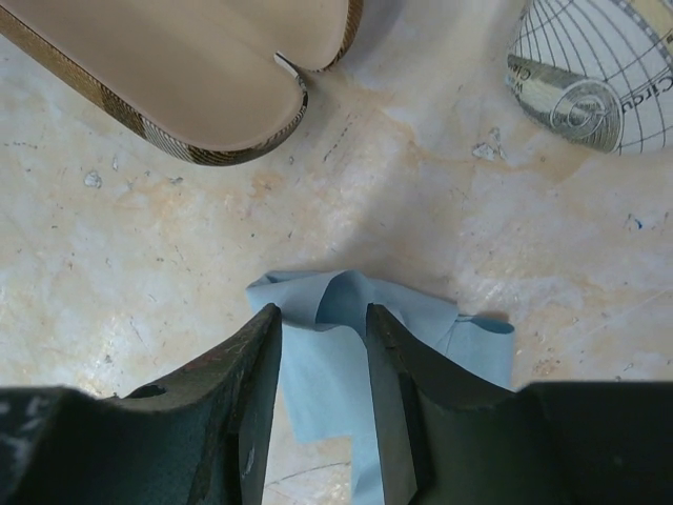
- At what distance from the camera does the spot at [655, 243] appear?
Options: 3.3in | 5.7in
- 5.7in
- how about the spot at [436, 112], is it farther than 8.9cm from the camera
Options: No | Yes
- Yes
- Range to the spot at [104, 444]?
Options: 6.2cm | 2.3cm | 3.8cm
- 3.8cm
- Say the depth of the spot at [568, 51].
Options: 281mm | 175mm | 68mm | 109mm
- 109mm
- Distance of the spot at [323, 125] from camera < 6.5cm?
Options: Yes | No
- No
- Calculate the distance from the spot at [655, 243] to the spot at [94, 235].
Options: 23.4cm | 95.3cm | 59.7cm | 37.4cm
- 23.4cm
